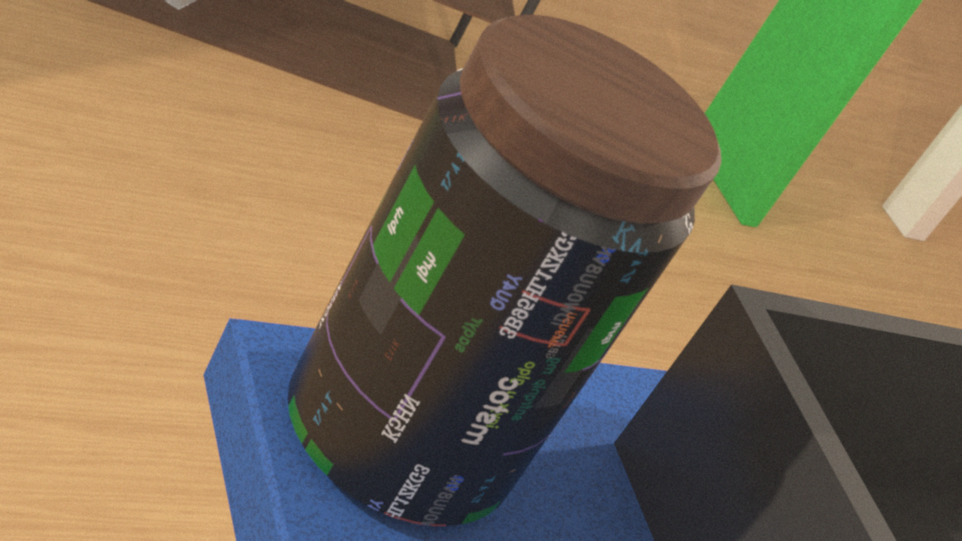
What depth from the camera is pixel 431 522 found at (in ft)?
1.262

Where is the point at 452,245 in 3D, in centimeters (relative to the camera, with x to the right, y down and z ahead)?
(-0.7, -0.6, 33.5)

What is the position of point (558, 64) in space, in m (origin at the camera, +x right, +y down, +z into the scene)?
(0.019, -0.051, 0.341)

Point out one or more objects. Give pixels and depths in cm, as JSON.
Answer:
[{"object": "jar", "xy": [499, 268], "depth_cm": 33.1}]

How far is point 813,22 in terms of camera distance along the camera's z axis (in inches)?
98.49

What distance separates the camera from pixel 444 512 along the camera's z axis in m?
0.383

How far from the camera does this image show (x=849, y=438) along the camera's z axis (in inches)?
18.82

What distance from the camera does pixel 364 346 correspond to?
1.186 ft

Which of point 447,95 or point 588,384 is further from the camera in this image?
point 588,384

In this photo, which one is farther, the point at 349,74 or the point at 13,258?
the point at 349,74

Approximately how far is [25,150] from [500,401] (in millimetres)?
1625

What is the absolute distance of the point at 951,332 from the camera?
46.0 centimetres

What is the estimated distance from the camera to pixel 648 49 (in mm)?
3038

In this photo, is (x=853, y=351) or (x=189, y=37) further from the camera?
(x=189, y=37)

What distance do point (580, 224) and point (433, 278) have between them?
42 millimetres

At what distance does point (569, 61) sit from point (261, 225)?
1642 mm

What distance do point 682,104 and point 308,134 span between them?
6.105ft

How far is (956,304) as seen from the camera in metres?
2.763
